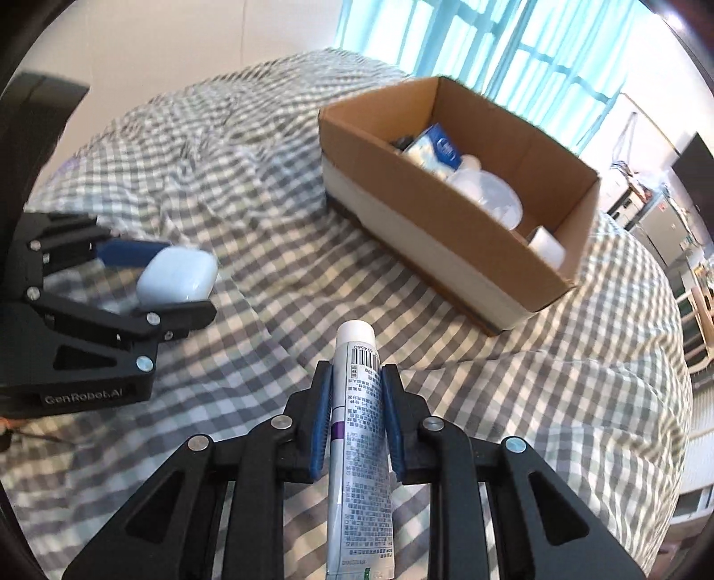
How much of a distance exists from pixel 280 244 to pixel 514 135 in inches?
10.75

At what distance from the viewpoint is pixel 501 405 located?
166 millimetres

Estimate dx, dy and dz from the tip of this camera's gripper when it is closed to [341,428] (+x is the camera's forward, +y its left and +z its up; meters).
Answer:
(-0.044, 0.006, -0.006)

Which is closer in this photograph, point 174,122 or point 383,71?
point 174,122

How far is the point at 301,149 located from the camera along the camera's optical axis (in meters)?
0.277

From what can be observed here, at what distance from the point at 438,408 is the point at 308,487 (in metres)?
0.105

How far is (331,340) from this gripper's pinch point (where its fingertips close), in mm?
72

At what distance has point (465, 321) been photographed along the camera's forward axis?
0.734ft

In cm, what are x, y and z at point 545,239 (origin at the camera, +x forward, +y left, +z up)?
(17.1, -14.4, 4.6)

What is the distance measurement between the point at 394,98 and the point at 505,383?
27.5 centimetres

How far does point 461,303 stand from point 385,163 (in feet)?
0.419

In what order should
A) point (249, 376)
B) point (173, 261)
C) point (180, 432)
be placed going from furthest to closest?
point (249, 376) → point (173, 261) → point (180, 432)

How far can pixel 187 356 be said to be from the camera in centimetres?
15.3

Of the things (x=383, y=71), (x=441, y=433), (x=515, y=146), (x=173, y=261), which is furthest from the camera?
(x=383, y=71)

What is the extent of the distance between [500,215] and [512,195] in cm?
2.5

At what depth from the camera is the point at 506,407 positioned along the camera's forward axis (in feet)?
0.539

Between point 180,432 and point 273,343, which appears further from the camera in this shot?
point 273,343

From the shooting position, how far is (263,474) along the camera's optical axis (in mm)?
53

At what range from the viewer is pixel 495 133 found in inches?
9.56

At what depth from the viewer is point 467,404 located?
0.172 m

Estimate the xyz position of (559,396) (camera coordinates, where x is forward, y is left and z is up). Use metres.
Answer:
(0.165, -0.161, -0.078)

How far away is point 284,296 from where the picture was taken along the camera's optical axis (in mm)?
214

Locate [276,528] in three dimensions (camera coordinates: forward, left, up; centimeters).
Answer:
(3.9, 1.6, -4.5)

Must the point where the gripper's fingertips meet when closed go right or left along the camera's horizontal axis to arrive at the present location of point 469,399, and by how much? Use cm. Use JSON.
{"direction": "right", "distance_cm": 7.8}

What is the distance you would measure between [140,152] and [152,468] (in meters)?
0.342

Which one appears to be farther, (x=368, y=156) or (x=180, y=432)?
(x=368, y=156)

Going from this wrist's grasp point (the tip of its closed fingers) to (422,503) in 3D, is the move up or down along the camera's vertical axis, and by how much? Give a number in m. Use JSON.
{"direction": "down", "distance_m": 0.066}
